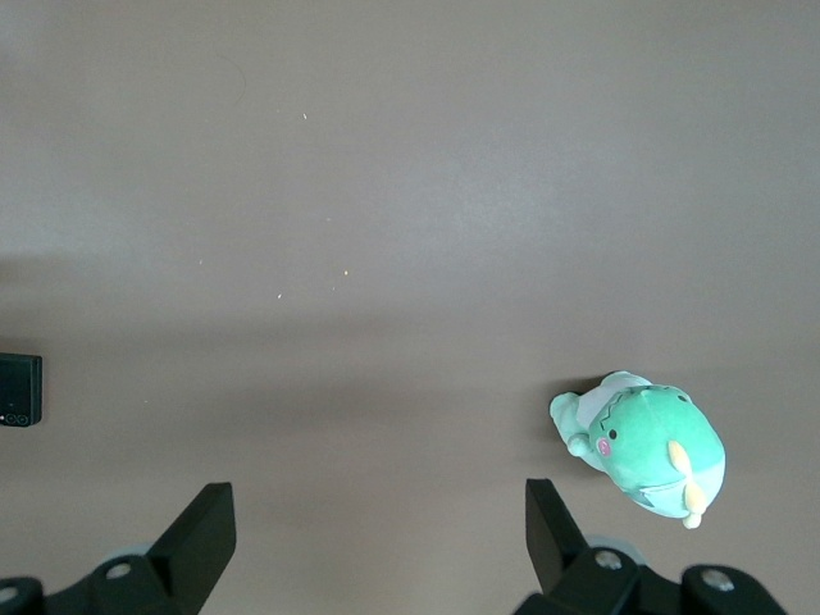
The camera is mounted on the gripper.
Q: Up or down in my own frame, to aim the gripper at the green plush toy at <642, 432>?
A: down
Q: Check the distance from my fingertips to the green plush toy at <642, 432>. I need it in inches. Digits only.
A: 12.7
